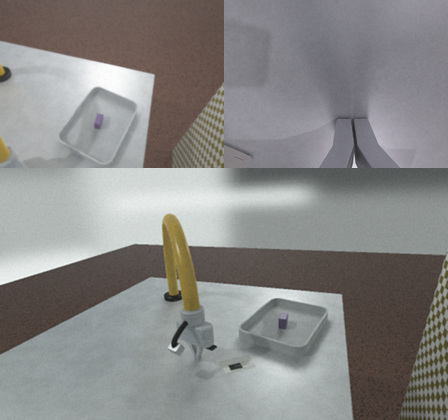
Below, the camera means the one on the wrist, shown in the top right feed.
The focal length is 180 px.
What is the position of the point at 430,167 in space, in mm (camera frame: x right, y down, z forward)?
(59, 52, 114)

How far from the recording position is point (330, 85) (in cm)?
8.4

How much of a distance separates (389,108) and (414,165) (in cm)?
4.9

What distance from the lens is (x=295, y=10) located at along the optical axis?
0.221ft

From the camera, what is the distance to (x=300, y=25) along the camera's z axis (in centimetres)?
7.0

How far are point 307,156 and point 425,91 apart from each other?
0.248 feet

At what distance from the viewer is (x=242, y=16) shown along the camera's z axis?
0.226ft

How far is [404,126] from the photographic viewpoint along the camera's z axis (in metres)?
0.096

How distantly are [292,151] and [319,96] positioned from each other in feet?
0.144

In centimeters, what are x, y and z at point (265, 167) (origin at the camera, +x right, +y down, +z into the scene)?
(-4.5, 5.4, 11.6)

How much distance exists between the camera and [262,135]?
0.101 m

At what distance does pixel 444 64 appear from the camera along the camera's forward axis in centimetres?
7.8

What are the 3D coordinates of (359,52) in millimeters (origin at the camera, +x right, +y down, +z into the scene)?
(10, -13, 75)

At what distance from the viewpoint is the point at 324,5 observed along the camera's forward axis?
6.6 centimetres

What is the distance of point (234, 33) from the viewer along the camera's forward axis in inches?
2.84
